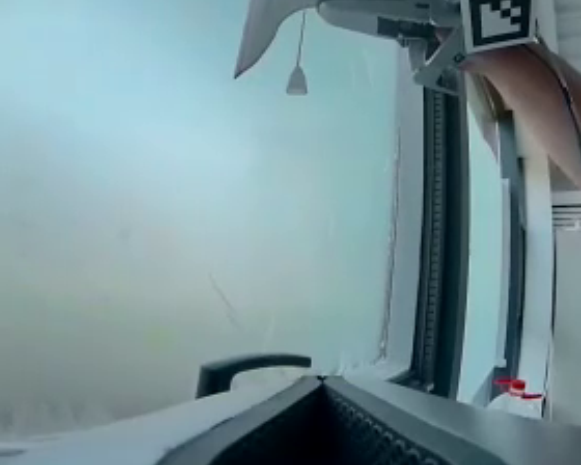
Not the pixel distance, the real one: how far is the spot at [463, 248] from the squeegee at [264, 21]? Round it.
Answer:
~51 cm
Which is the closer of the two, the squeegee at [264, 21] or the spot at [426, 339]?
Answer:
The squeegee at [264, 21] is closer.
camera to the spot at [279, 121] distance pls
Round it.
Answer:
Roughly 35 cm from the viewpoint.
From the camera, how far is the spot at [98, 21]? Round it.
Answer:
The camera is 20 cm from the spot at [98, 21].
